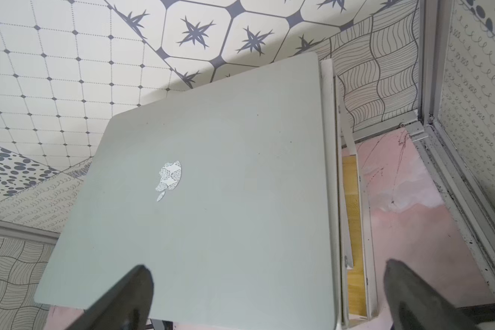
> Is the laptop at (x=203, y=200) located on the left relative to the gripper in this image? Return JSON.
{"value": true}
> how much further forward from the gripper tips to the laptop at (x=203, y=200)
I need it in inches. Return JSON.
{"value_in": 4.2}
